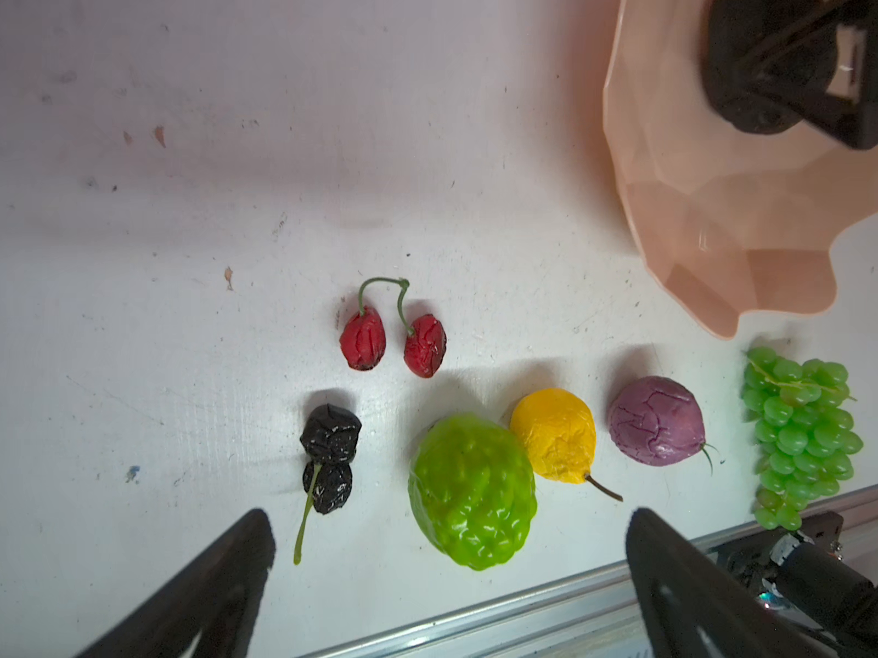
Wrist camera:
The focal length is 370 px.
If the wrist camera were rolled a full turn about its viewing axis before the shot, which side of the bumpy lime-green ball @ (472, 499) would the purple bumpy ball @ (656, 414) appear on, right or left?
Answer:
Right.
Shove the purple bumpy ball @ (656, 414) away from the bumpy lime-green ball @ (472, 499): does it go left or right in this picture?
Answer:
Right.
